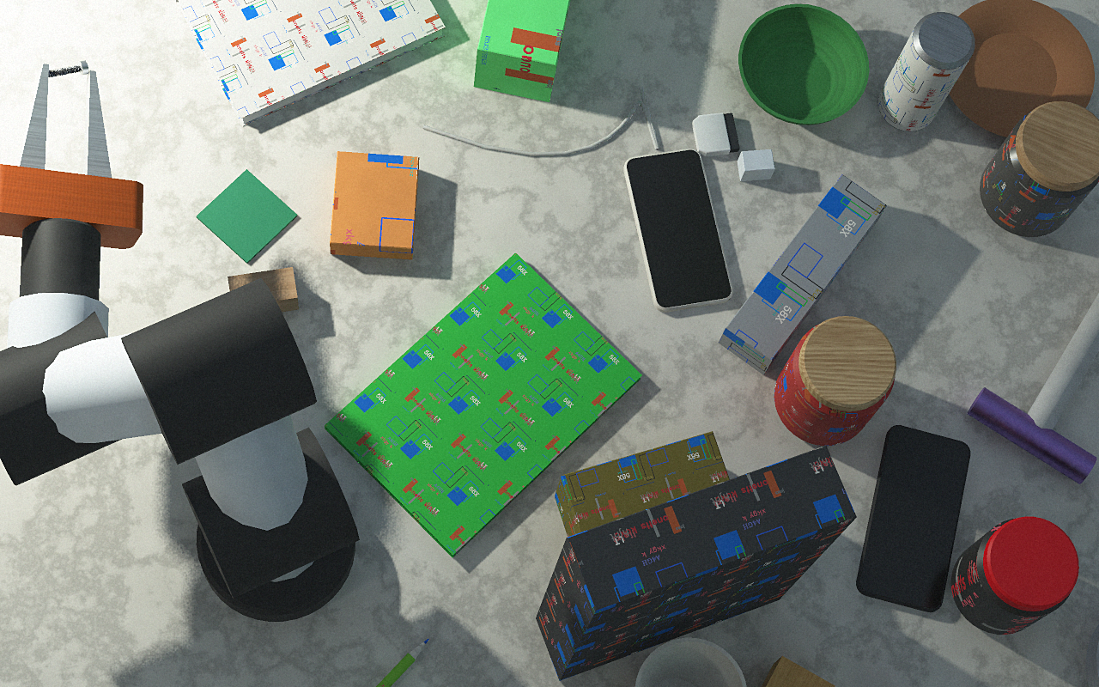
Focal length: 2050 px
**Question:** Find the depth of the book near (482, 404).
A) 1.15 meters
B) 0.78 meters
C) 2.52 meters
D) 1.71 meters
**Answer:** D)

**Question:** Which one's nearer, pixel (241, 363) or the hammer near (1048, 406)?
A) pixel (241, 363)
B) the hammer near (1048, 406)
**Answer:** A)

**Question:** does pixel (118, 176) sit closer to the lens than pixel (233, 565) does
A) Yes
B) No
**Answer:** B)

